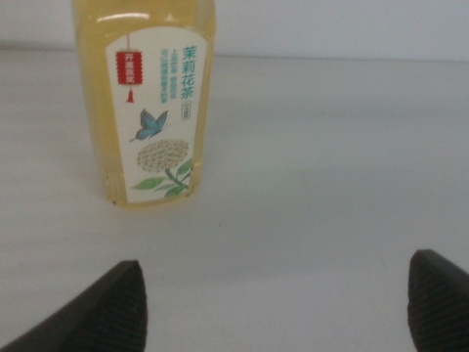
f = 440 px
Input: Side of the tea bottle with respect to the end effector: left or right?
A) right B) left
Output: B)
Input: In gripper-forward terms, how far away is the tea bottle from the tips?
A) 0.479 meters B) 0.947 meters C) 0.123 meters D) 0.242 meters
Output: C)
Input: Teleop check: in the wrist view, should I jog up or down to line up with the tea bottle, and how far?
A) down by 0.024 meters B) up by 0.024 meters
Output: B)
